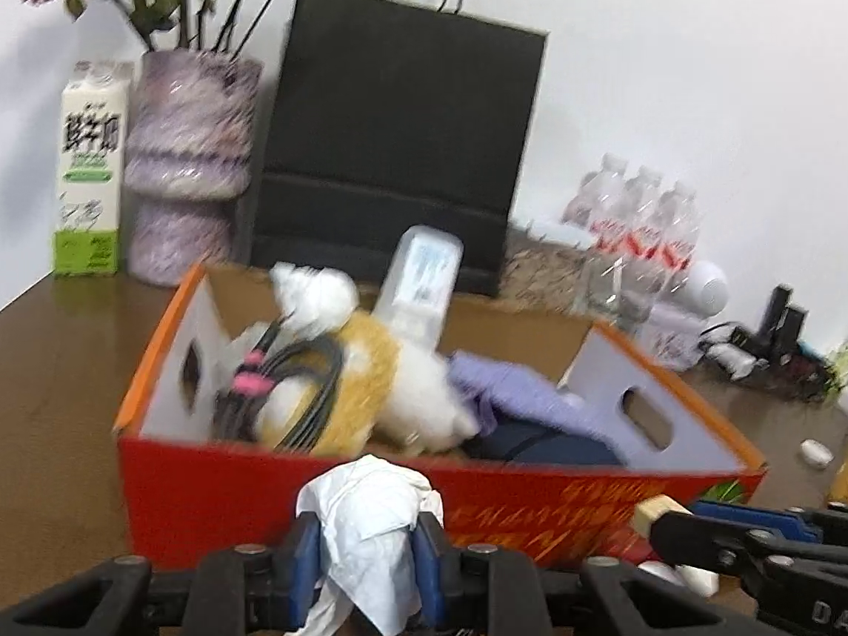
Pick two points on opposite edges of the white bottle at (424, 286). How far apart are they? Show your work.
True size ~ 4.3 cm
Endpoints: (388, 273), (451, 296)
Apparent size = sqrt((451 - 388)**2 + (296 - 273)**2) = 67 px
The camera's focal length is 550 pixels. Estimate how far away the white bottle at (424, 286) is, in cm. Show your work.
Distance from the camera = focal length * true size / apparent size = 550 * 4.3 / 67 = 35.3 cm
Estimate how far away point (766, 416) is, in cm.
53.9
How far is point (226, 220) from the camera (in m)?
0.55
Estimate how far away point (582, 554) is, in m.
0.25
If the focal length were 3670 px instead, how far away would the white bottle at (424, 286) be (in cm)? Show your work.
Distance from the camera = focal length * true size / apparent size = 3670 * 4.3 / 67 = 235.5 cm
